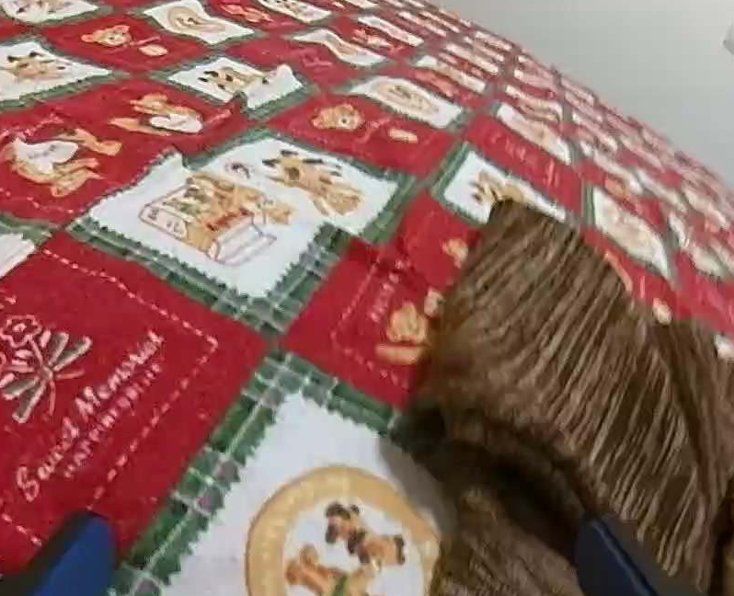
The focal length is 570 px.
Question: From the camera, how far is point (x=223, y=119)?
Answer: 27.6 centimetres

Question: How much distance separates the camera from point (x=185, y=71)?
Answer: 31.8 centimetres

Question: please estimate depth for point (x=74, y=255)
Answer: 15.9 centimetres

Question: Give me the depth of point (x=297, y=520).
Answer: 12.0 centimetres

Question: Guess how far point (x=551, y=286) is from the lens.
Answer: 22.4 centimetres

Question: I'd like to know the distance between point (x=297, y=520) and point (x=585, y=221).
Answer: 30.9 centimetres

